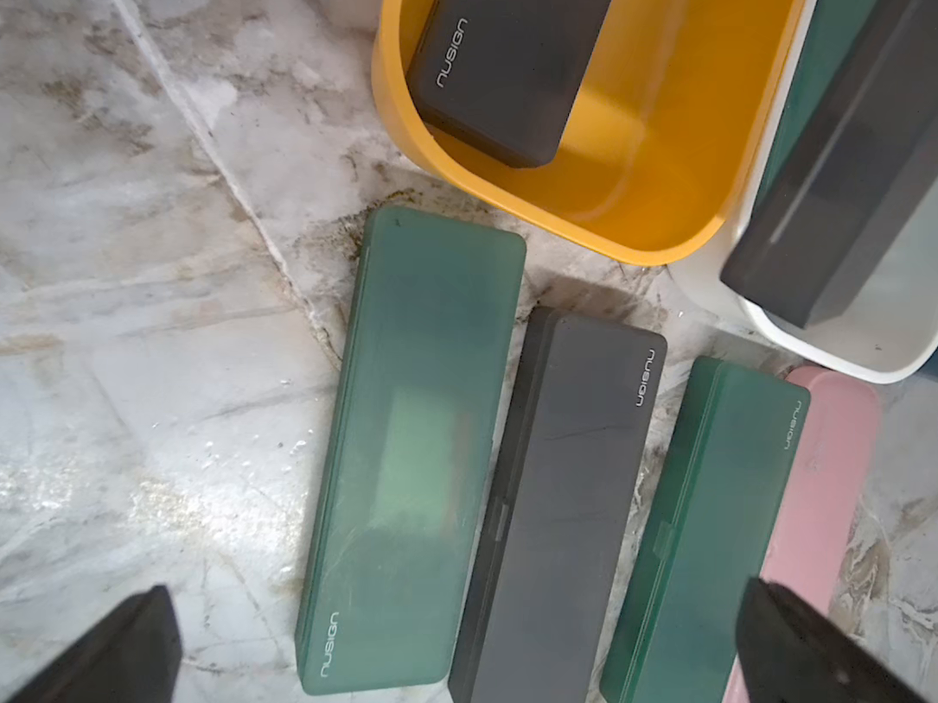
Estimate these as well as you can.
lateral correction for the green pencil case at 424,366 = left
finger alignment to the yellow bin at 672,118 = 0.103m right; 0.029m up
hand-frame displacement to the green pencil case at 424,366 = 0.014m left; 0.051m down; 0.143m forward
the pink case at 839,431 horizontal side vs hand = right
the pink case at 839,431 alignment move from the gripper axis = 0.232m right; 0.146m down
